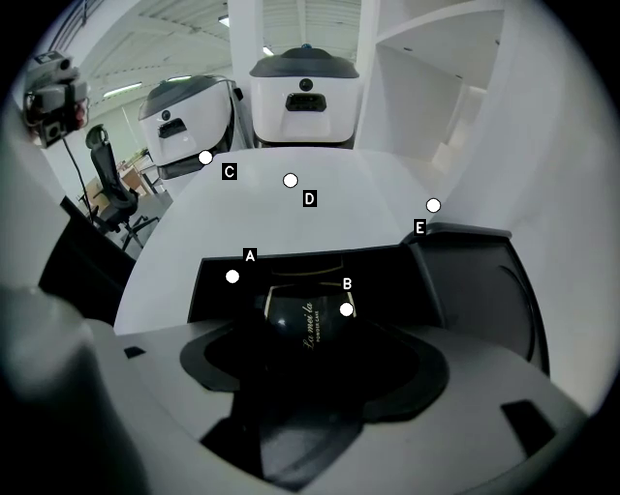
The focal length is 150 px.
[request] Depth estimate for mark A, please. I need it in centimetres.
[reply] 10cm
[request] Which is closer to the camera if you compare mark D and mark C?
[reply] mark D
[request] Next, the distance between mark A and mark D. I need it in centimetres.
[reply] 19cm
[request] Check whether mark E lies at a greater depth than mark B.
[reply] yes
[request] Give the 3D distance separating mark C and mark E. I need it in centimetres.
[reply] 97cm
